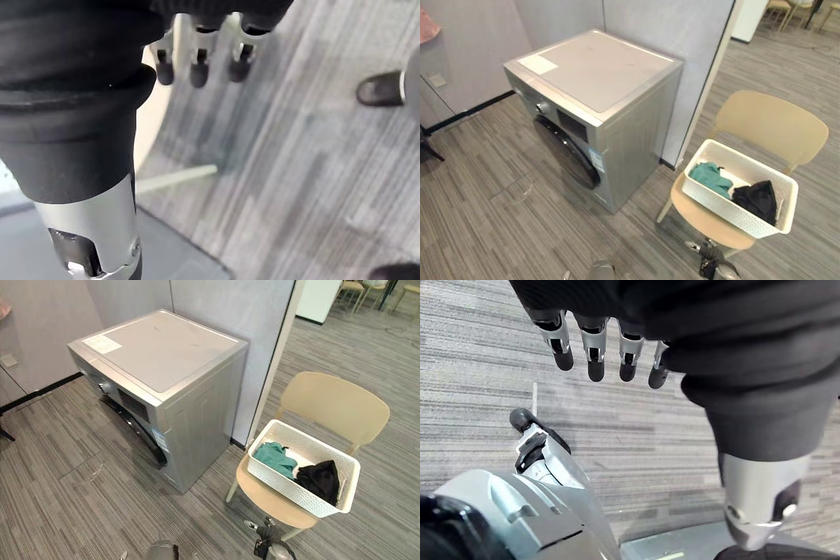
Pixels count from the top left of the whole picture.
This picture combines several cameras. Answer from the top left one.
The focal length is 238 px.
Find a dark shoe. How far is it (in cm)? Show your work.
Location: (380, 87)
Opposite edges: (379, 74), (380, 106)
Apparent size = √((380 - 379)² + (106 - 74)²) = 32 px
True size ≈ 6.6 cm
Distance from the camera = focal length · true size / apparent size = 238 · 6.6 / 32 = 49.1 cm
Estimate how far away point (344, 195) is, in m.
0.555
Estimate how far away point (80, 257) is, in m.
0.082
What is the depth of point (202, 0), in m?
0.067
